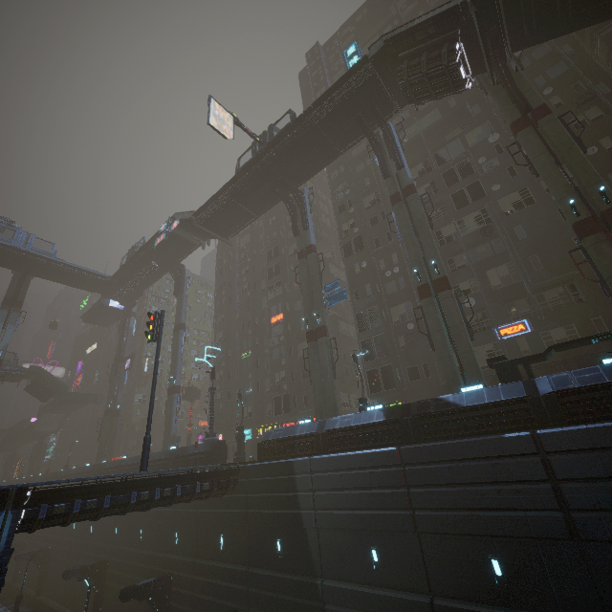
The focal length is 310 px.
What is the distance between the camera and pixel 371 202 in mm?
36781

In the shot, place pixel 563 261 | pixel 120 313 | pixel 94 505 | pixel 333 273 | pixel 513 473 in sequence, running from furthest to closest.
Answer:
pixel 120 313, pixel 333 273, pixel 563 261, pixel 94 505, pixel 513 473

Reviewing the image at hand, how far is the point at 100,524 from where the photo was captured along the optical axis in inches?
1341

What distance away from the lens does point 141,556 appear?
89.5 feet

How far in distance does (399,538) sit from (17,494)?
58.0ft

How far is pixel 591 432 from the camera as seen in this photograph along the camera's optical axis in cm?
1145

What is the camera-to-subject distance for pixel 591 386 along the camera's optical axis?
12.3 m

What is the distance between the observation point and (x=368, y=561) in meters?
15.3

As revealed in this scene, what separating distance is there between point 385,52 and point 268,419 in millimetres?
37794

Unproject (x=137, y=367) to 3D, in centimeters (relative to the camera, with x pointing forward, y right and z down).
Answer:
(6650, -3668, 1340)

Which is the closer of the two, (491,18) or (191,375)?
(491,18)

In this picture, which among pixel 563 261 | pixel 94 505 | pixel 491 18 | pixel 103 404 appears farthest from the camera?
pixel 103 404

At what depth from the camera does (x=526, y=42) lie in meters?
20.3

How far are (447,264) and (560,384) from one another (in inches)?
706

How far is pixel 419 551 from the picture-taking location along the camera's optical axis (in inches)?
554

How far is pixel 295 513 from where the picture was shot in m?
18.5

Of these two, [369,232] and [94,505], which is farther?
[369,232]

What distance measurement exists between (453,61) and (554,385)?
20.9m

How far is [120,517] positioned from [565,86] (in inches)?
2226

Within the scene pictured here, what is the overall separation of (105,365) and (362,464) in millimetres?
78786

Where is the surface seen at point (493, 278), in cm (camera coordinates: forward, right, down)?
(2559, 1572, -228)

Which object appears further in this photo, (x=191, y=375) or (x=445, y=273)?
(x=191, y=375)

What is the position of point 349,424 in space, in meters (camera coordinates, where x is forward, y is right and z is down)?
(18.67, 2.65, 7.21)
